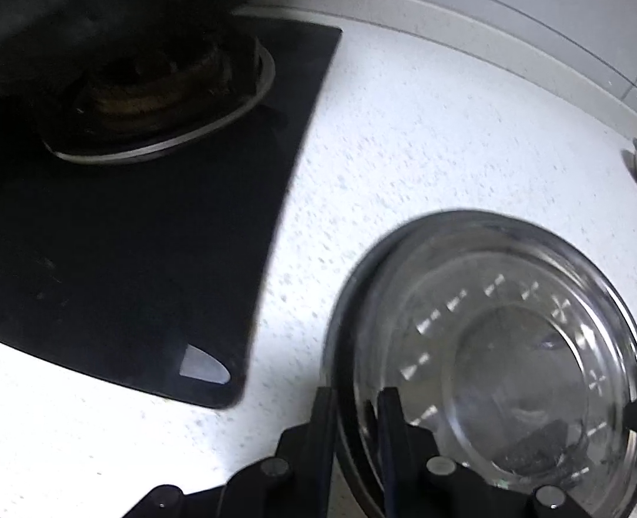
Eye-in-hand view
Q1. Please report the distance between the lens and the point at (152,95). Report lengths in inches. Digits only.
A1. 8.8

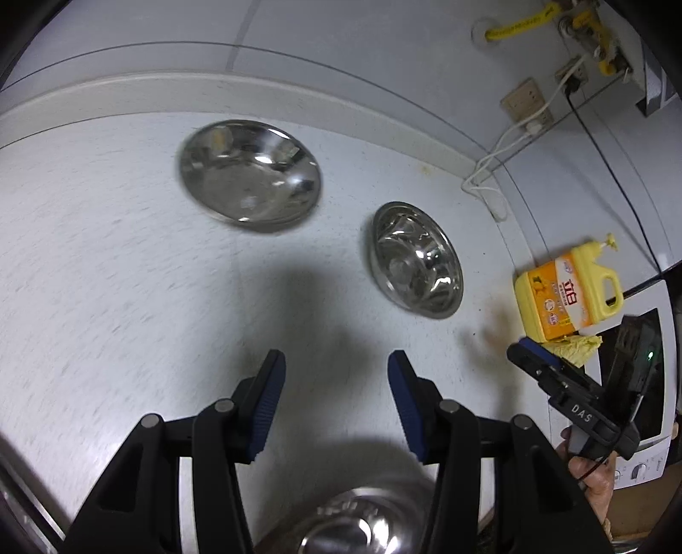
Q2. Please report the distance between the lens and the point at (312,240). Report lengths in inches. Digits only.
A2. 9.4

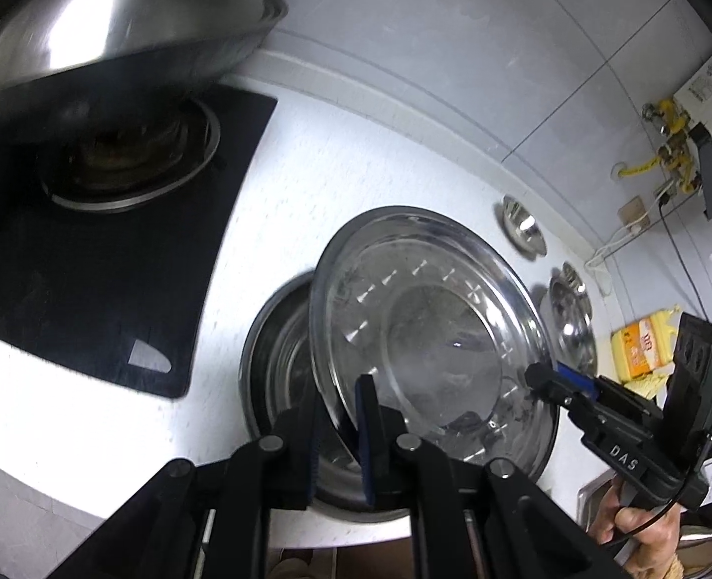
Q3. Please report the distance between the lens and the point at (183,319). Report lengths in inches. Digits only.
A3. 7.4

